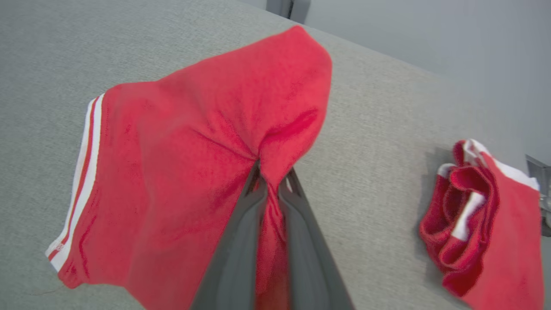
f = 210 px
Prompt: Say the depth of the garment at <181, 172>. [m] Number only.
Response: 0.13

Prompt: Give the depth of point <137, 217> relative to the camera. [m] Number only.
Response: 0.15

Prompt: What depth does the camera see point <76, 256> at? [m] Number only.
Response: 0.15

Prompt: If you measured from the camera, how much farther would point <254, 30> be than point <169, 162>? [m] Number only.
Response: 0.14

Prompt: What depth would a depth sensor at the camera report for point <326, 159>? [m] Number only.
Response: 0.22

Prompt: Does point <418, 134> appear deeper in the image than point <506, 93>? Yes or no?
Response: No

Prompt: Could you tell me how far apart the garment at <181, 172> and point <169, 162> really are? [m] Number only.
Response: 0.01

